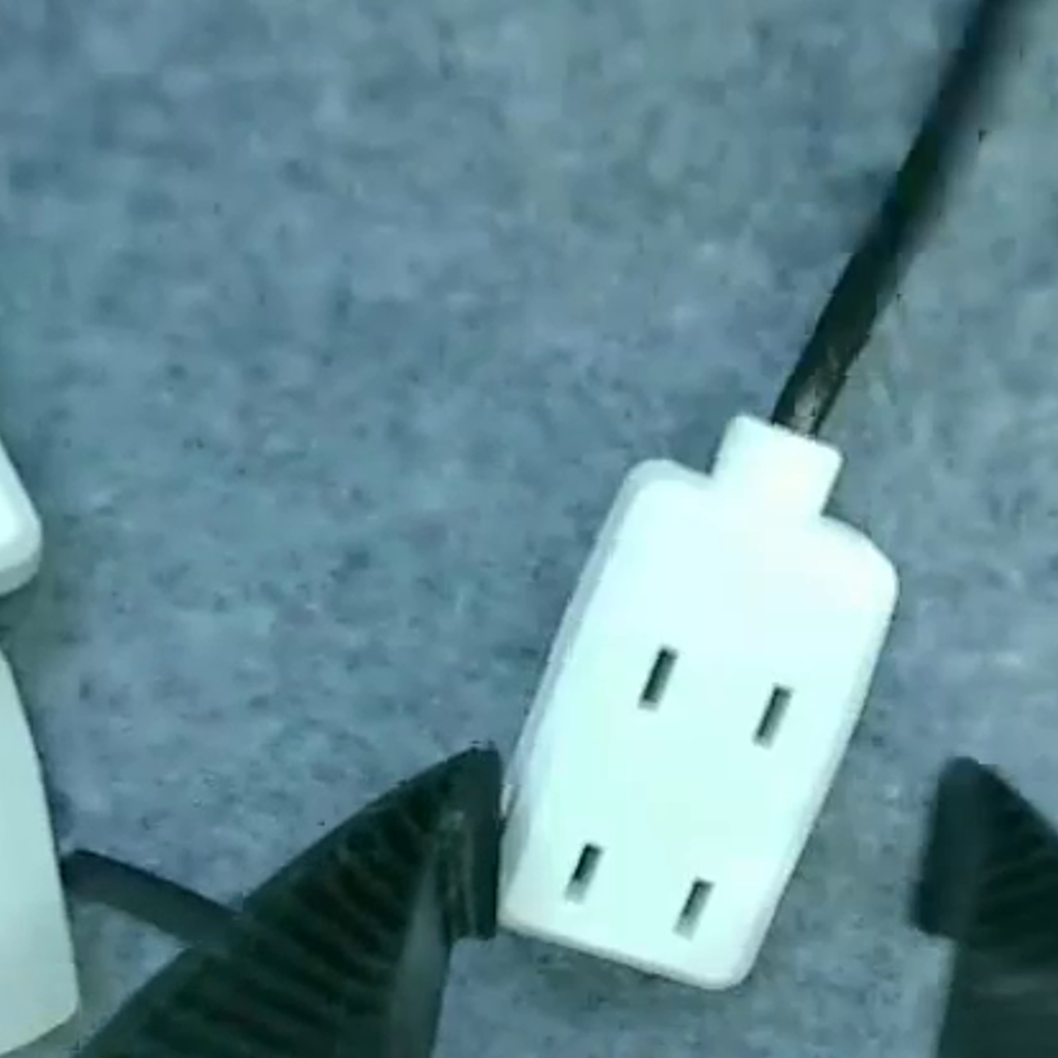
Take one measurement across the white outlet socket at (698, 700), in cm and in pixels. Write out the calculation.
Actual size ≈ 5.3 cm
Opposite edges: (606, 956), (796, 432)
Apparent size = sqrt((796 - 606)^2 + (956 - 432)^2) = 557 px
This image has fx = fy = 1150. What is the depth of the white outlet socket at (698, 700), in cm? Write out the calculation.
Depth = focal length * actual size / apparent size = 1150 * 5.3 / 557 = 10.9 cm
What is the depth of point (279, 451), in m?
0.128
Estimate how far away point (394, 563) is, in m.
0.129
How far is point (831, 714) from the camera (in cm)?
10.6
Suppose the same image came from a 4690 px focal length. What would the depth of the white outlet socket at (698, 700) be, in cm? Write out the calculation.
Depth = focal length * actual size / apparent size = 4690 * 5.3 / 557 = 44.6 cm
